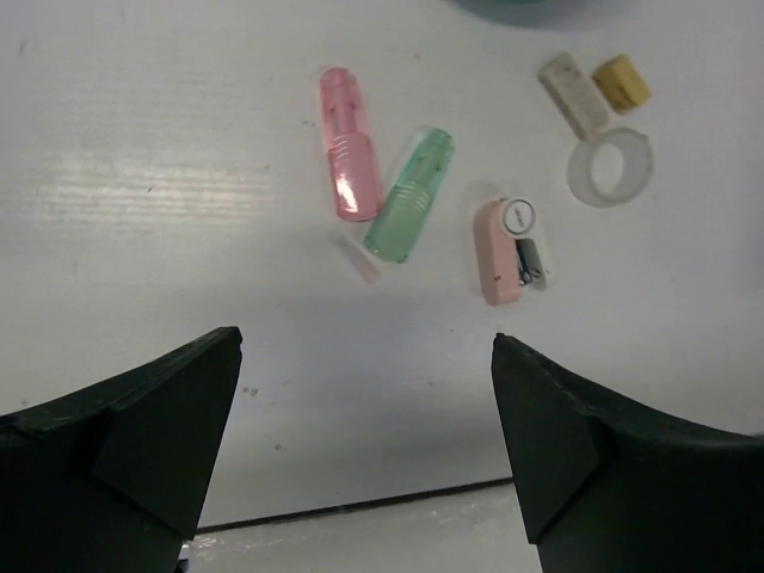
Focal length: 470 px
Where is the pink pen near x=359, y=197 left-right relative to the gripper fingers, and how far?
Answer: 0.8 cm to the left
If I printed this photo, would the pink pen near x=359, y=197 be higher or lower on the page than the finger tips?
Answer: Higher
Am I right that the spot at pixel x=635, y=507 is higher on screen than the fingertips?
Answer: No
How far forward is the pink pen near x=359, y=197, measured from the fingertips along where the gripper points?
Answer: Around 12.9 cm
